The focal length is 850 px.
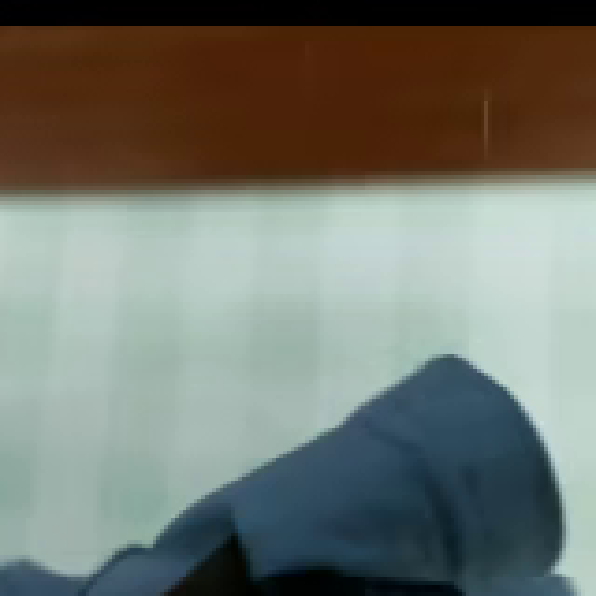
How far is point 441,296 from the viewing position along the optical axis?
472 millimetres

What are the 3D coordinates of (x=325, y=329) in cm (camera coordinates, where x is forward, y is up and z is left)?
(47.6, -1.8, -1.5)

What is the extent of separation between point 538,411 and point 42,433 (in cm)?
27.4

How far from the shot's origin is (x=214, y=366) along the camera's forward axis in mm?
479

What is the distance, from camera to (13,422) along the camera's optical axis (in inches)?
19.10

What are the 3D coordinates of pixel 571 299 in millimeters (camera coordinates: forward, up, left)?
(461, -2, -144)

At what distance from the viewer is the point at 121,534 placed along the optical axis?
1.484 feet

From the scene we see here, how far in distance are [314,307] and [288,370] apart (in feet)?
0.128

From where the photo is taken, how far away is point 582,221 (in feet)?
1.558

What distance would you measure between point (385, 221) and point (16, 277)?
0.224 m

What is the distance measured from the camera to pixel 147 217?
51.7 centimetres

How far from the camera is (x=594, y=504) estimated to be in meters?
0.421

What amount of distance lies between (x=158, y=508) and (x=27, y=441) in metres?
0.090

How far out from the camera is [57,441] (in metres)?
0.478

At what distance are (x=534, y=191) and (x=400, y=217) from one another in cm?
7.3

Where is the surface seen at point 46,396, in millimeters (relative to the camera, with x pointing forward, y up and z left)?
(488, -57, 146)

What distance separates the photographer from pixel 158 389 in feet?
1.575

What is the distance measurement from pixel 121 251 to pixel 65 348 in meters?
0.067
